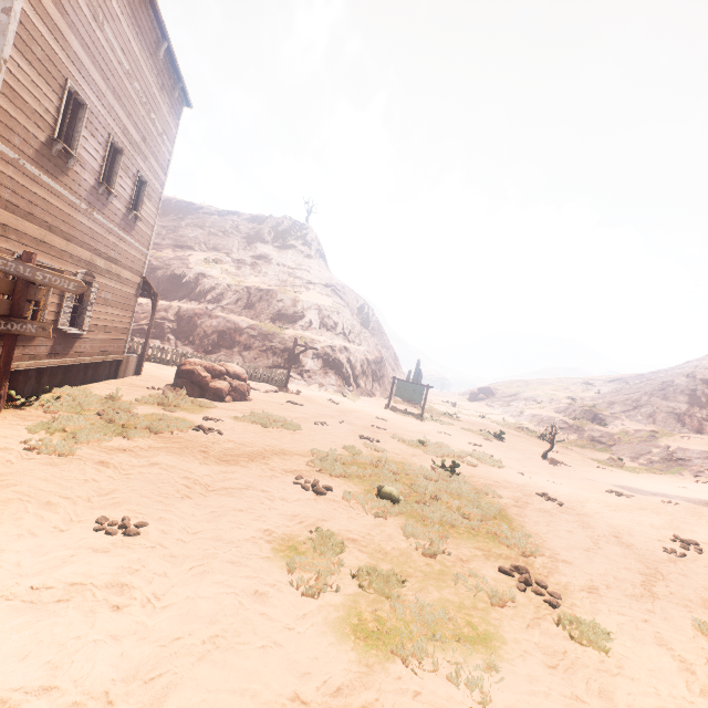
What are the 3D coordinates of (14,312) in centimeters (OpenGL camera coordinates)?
(-577, 71, -602)

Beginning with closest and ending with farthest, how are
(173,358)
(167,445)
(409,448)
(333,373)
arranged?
(167,445), (409,448), (173,358), (333,373)

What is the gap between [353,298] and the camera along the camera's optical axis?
4881cm

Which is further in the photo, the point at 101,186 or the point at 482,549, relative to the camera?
the point at 101,186

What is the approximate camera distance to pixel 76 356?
10242 millimetres

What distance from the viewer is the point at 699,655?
15.2ft

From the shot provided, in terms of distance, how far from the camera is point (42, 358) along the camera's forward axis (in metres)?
8.73

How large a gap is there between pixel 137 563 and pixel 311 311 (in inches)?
1045

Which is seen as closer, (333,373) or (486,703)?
(486,703)

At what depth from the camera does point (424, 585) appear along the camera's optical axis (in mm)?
4785

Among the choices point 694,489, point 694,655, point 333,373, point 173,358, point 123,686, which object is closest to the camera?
point 123,686

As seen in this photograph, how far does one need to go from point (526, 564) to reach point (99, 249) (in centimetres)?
1283

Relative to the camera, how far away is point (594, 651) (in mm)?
4238

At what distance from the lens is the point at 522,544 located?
6609mm

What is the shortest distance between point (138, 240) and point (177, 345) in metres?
11.1

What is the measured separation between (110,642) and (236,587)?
124 cm

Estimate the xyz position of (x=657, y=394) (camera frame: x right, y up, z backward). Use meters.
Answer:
(26.55, -3.53, -30.95)

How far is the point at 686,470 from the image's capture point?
1889 cm

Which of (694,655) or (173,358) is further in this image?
(173,358)

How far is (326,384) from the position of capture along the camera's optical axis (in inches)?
947

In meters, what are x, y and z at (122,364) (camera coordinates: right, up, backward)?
(-8.84, -0.40, -13.51)

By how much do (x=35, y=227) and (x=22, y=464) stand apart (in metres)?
5.15

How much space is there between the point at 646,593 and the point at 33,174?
13784 millimetres
